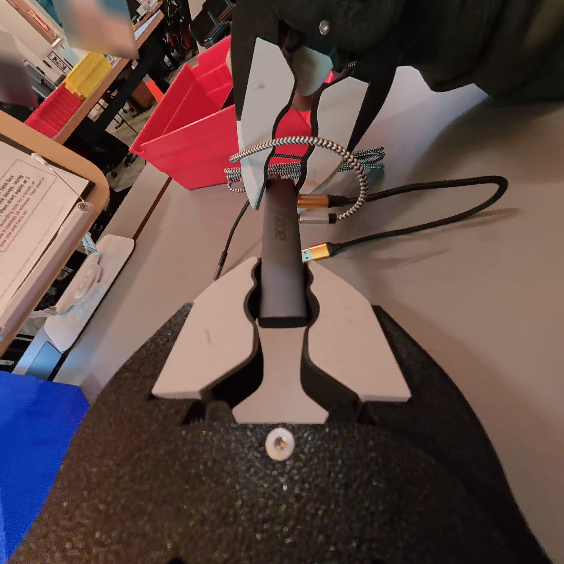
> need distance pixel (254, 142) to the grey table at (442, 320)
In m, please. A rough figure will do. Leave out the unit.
0.18
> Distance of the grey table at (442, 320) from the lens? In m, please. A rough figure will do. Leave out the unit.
0.17
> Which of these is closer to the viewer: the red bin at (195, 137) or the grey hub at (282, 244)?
grey hub
